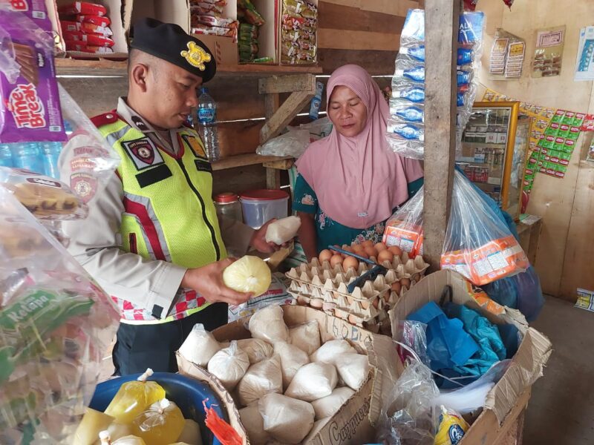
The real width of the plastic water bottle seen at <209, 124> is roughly 0.07 m.
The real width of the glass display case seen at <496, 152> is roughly 0.37 m.
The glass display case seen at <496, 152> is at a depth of 2.76 m.
